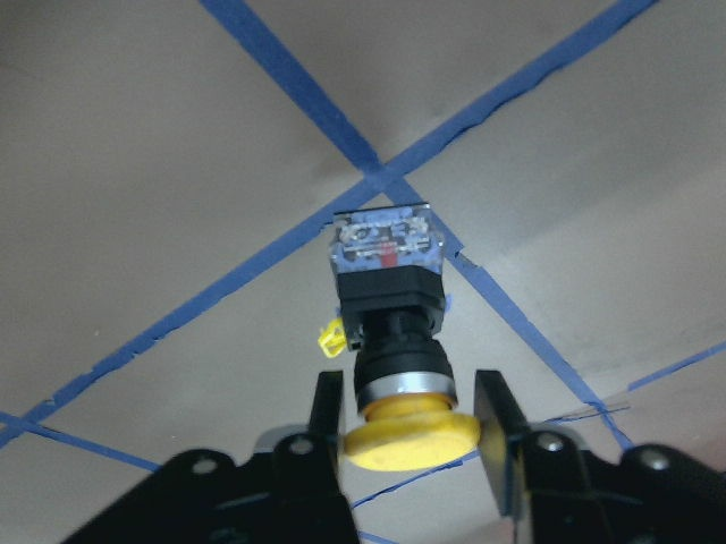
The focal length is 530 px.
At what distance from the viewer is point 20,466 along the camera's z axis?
31.5 cm

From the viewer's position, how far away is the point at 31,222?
0.18 meters

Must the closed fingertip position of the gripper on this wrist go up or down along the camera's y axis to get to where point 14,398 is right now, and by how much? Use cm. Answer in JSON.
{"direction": "down", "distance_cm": 2.4}

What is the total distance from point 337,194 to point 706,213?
5.81 inches

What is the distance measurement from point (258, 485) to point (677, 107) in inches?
6.66

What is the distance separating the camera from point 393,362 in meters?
0.14

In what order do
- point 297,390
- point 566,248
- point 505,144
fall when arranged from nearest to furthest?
point 505,144
point 566,248
point 297,390

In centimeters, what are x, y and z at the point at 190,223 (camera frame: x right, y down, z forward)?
(-6.4, -1.6, 18.6)

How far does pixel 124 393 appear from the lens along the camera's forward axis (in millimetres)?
263

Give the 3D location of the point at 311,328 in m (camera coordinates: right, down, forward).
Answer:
(-0.027, 0.026, 0.238)

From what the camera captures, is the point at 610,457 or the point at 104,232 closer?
the point at 104,232

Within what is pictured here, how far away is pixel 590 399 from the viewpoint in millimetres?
331

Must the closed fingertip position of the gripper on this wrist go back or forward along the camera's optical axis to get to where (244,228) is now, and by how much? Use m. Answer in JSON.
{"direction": "forward", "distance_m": 0.030}

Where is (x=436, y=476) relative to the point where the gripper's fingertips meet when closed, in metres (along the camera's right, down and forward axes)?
(0.037, 0.119, 0.247)

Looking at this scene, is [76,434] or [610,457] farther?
[610,457]

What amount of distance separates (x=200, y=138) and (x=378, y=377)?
0.297 feet

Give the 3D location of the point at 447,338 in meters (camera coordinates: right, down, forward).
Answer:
(0.036, 0.033, 0.257)

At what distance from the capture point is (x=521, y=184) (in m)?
0.19

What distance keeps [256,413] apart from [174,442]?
0.06 m

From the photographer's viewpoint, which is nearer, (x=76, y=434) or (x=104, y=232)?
(x=104, y=232)

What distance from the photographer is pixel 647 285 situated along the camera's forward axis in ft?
0.79

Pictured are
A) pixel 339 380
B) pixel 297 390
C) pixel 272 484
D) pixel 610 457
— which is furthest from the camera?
pixel 610 457

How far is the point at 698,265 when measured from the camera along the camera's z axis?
0.23 m

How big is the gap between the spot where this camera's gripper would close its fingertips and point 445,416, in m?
0.03

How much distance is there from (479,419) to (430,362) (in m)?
0.02

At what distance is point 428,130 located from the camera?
16.4 centimetres
